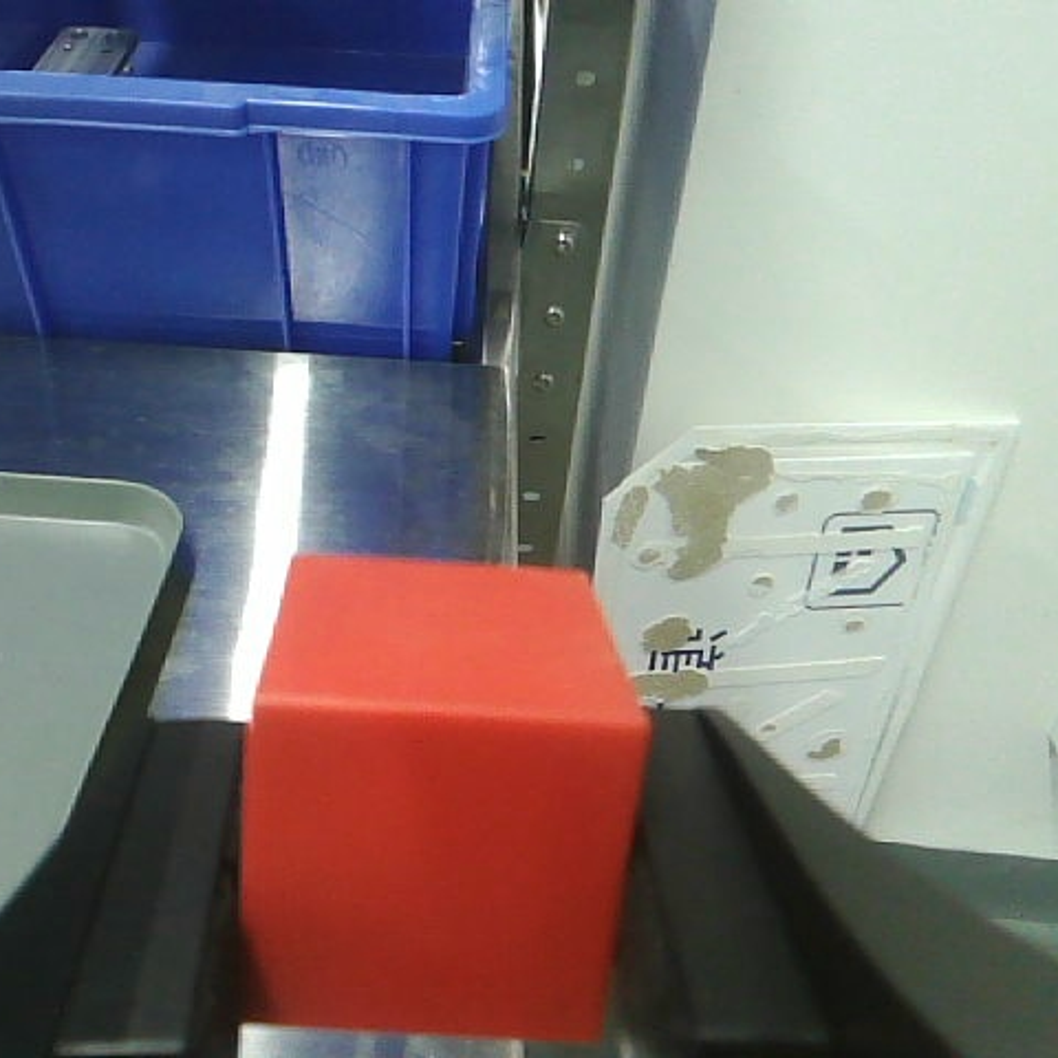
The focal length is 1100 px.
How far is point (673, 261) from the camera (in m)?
0.775
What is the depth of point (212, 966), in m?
0.080
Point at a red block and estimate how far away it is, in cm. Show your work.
Position in the image: (450, 737)
Edge pixels: (246, 786), (635, 810)
Size in pixels = sqrt((635 - 246)^2 + (810 - 786)^2) = 390 px
Physical size ≈ 3.3 cm
Depth = focal length * physical size / size in pixels = 1100 * 3.3 / 390 = 9.3 cm
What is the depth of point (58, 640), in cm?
40.5
